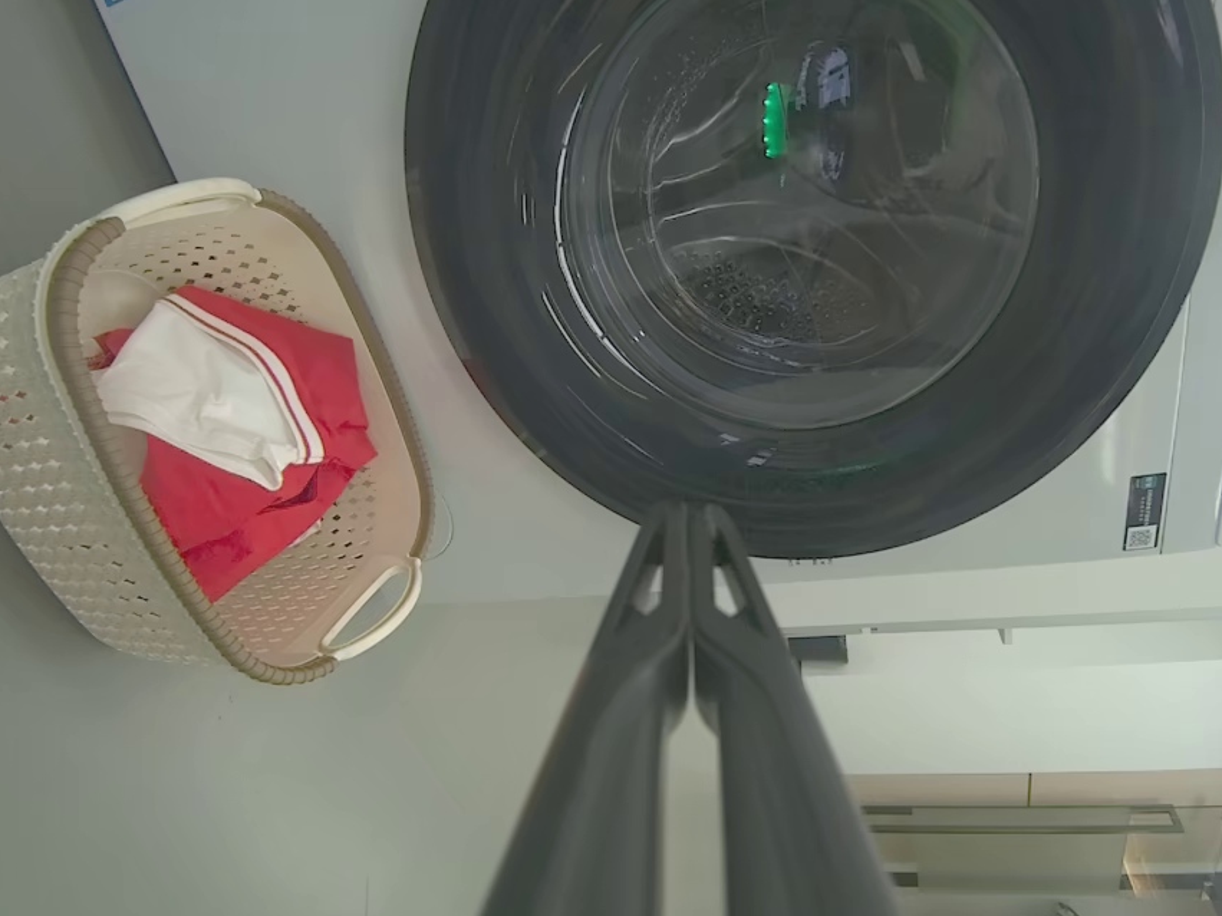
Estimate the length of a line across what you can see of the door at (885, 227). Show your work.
Actual size: about 47.1 cm
Opposite edges: (412, 227), (1208, 227)
Size in the image = 1208 - 412 = 796 px
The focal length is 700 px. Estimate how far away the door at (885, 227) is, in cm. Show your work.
Depth = focal length * actual size / size in the image = 700 * 47.1 / 796 = 41.4 cm
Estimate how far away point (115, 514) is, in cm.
34.7
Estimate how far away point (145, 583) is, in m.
0.373
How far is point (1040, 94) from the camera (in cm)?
40.0
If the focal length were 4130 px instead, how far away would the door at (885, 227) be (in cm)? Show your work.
Depth = focal length * actual size / size in the image = 4130 * 47.1 / 796 = 244.4 cm
